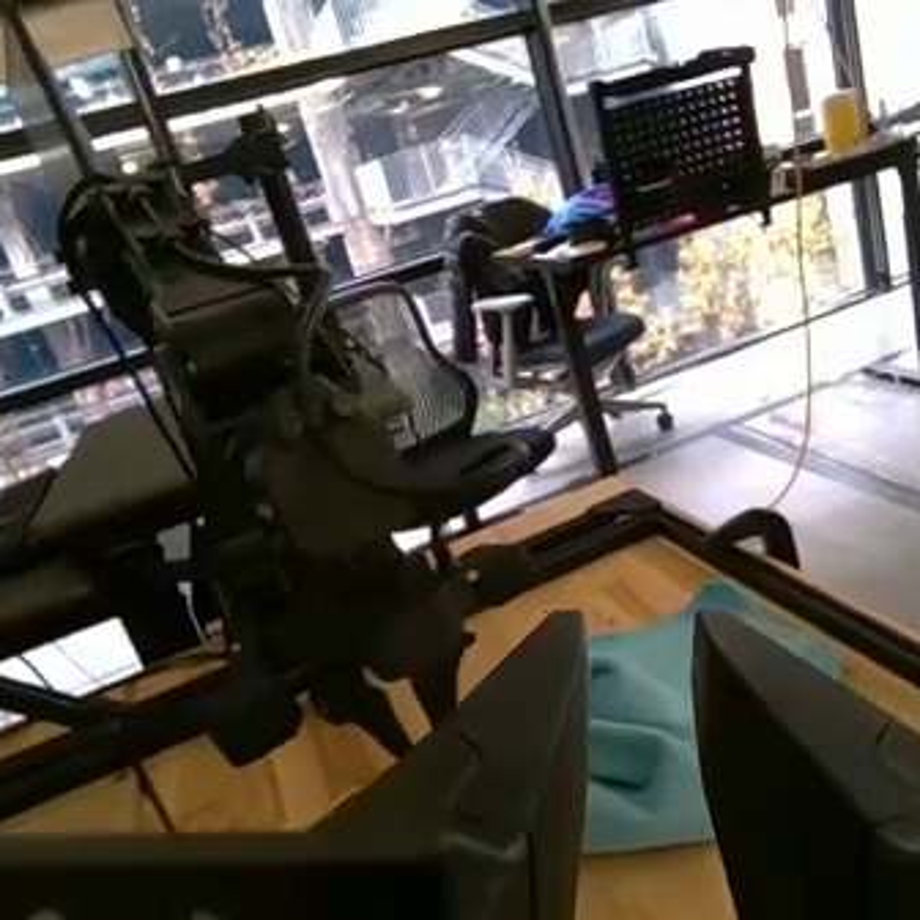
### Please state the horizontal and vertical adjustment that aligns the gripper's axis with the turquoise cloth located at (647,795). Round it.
right: 4 cm; down: 30 cm

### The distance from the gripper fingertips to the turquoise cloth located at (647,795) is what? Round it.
45 cm

